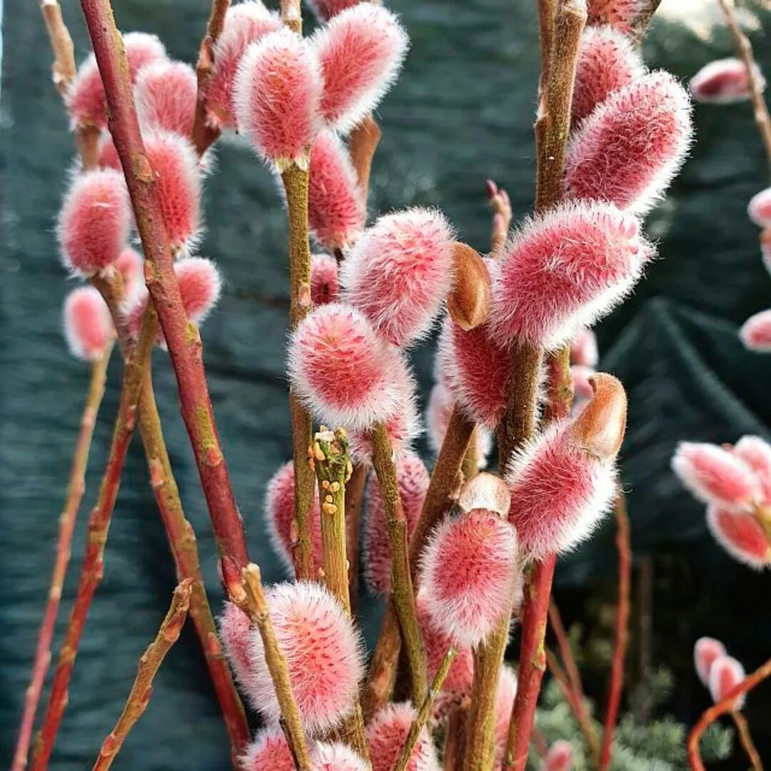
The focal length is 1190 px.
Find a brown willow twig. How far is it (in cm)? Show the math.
Location: (176, 526)
Edges: (107, 275), (238, 753)
Apparent size = √((238 − 107)² + (753 − 275)²) = 496 px
Actual size ≈ 8.7 cm
Distance from the camera = focal length × actual size / apparent size = 1190 × 8.7 / 496 = 20.9 cm
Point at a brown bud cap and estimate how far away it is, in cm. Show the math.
Location: (470, 289)
Edges: (468, 246), (470, 328)
Apparent size = √((470 − 468)² + (328 − 246)²) = 82 px
Actual size ≈ 1.2 cm
Distance from the camera = focal length × actual size / apparent size = 1190 × 1.2 / 82 = 17.4 cm
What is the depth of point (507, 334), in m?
0.17
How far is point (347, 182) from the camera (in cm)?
19.6
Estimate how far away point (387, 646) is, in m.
0.19
